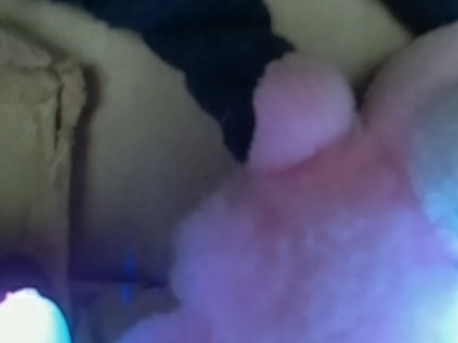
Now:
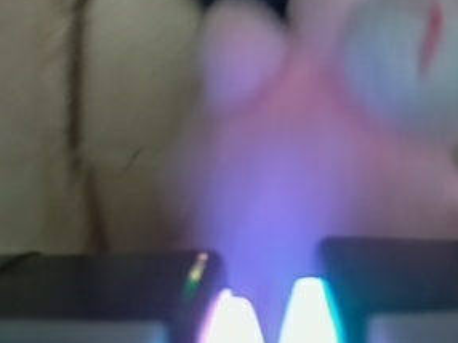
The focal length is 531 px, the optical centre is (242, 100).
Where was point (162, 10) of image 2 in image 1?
[177, 128]
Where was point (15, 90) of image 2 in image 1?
[8, 222]
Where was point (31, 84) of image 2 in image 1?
[27, 215]
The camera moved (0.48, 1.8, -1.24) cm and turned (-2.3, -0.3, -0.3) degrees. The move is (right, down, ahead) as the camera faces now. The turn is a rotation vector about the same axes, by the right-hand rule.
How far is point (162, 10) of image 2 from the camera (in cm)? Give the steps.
Match in image 1: (177, 128)
Lens distortion: small
With the camera's turn undone = (177, 128) rotated by (2.3, 0.3, 0.3) degrees = (180, 106)
Shift in y = 106 - 10 = 96 px
Pixels from centre = 106 - 100 = 6 px
Depth = (focal length × move down - pixels from centre × move ahead) / shift = (531 × 1.8 - 6 × (-1.24)) / 96 = (955.8 - (-7.44)) / 96 = 963.24 / 96 = 10.0 cm
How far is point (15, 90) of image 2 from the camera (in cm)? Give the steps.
Match in image 1: (8, 222)
Lens distortion: small
With the camera's turn undone = (8, 222) rotated by (2.3, 0.3, 0.3) degrees = (13, 198)
Shift in y = 198 - 90 = 108 px
Pixels from centre = 198 - 100 = 98 px
Depth = (focal length × move down - pixels from centre × move ahead) / shift = (531 × 1.8 - 98 × (-1.24)) / 108 = (955.8 - (-121.52)) / 108 = 1077.32 / 108 = 10.0 cm
